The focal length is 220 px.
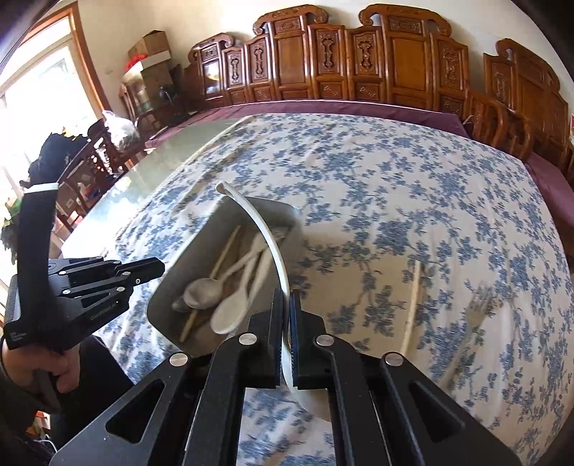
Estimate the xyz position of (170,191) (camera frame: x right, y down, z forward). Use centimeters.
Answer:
(-27.9, -12.3, 47.5)

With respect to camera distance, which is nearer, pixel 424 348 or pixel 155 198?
pixel 424 348

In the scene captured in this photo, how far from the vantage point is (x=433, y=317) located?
7.79 inches

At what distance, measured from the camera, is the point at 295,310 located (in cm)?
9.9

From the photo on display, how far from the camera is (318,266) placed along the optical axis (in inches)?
10.74

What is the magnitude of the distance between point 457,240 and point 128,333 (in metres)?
0.507

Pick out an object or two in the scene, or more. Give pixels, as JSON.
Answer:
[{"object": "long white ladle", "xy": [266, 233]}]

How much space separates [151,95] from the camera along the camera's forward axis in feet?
4.241

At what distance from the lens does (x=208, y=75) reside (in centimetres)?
133.3

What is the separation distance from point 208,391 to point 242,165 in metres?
0.473

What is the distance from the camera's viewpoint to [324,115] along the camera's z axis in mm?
605

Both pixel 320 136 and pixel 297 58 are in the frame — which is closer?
pixel 320 136

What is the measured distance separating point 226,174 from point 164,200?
0.537 ft

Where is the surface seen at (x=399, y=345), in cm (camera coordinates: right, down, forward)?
(11.8, 10.8, 19.0)

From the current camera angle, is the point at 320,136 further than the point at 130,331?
Yes

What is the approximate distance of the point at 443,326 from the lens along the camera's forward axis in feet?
0.612

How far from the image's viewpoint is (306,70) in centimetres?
103.5
